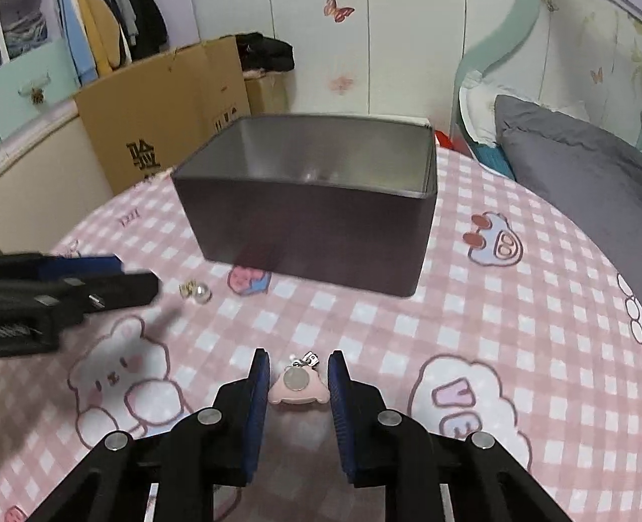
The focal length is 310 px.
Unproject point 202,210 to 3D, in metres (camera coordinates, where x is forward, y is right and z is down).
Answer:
(0.167, -0.067, -0.030)

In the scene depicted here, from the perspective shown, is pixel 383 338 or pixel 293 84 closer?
pixel 383 338

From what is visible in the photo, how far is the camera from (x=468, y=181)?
0.832ft

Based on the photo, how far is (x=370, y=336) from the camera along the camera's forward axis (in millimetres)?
154

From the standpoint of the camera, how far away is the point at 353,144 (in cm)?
20.9

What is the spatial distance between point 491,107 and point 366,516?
128.2 cm

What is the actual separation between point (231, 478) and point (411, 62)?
1.398 metres

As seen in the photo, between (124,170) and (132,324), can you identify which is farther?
(124,170)

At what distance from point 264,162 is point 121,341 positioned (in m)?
0.171

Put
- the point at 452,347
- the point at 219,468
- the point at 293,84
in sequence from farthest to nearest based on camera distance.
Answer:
1. the point at 293,84
2. the point at 452,347
3. the point at 219,468

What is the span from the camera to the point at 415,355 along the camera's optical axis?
0.474ft

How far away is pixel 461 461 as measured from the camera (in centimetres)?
6.0

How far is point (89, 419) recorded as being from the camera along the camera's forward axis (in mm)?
118

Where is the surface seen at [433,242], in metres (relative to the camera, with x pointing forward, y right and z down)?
(0.200, 0.076, -0.013)

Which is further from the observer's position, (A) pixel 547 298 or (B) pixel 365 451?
(A) pixel 547 298

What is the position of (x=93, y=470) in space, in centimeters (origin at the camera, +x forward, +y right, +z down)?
(4.4, -5.1, 4.7)

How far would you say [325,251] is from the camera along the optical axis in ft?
0.535

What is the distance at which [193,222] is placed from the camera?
178 millimetres

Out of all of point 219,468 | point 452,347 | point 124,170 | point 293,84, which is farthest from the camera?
point 293,84

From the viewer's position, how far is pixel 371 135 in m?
0.200

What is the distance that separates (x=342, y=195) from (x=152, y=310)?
134 millimetres

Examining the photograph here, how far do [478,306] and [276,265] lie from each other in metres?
0.122

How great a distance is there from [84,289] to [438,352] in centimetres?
16.8
